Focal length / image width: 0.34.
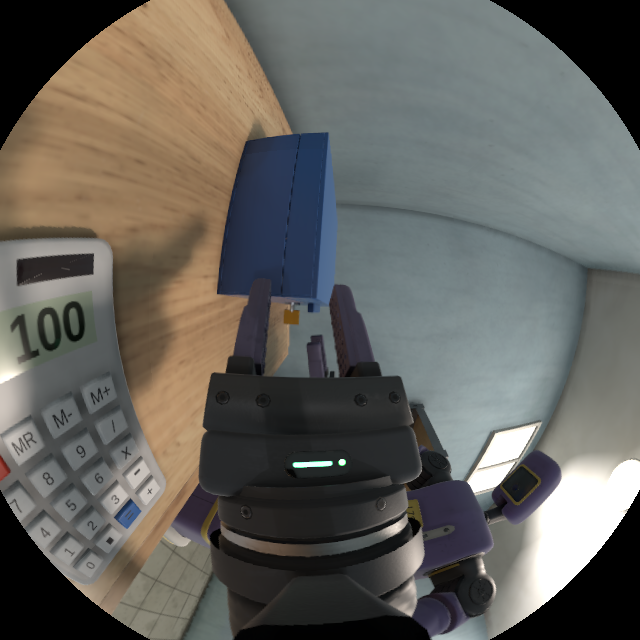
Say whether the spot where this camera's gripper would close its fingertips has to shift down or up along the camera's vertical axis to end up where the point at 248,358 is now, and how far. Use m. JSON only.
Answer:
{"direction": "down", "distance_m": 0.032}

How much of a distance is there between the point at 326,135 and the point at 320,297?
0.538ft

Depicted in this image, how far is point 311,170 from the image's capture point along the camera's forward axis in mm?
163

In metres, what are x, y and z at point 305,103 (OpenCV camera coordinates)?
(-0.023, -0.342, 0.223)

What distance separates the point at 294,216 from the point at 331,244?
0.120 m

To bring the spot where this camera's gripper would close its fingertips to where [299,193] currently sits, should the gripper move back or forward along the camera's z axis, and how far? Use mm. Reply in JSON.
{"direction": "forward", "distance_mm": 36}

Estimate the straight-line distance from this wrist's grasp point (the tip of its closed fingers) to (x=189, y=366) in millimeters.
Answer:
102

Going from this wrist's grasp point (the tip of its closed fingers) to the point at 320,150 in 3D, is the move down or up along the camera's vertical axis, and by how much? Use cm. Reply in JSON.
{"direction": "up", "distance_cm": 14.2}

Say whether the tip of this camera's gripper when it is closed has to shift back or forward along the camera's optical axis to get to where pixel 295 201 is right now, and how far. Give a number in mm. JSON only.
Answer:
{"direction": "forward", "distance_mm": 37}

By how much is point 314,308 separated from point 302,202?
0.425 ft

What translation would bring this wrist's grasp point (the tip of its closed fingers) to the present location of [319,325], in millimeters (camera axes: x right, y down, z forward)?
(9, 39, 765)

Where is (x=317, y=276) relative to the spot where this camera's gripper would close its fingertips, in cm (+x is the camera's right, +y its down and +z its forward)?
(0.9, -1.7, 3.7)

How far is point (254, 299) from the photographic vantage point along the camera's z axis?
10.5 centimetres

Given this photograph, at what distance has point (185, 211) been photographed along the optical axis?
0.388 feet

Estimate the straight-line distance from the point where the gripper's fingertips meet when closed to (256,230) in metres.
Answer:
0.084

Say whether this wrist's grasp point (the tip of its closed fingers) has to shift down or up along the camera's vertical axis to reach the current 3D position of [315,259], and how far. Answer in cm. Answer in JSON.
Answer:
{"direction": "up", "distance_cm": 3.0}

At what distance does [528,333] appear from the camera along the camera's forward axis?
772mm

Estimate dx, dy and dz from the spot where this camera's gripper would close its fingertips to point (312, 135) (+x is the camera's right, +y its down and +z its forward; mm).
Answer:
(4, -165, 33)

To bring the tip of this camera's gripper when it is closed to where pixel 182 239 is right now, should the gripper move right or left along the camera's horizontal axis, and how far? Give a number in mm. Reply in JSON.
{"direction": "left", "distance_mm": 83}

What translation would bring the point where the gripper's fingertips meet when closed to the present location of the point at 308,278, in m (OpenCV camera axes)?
(0.002, -0.015, 0.038)
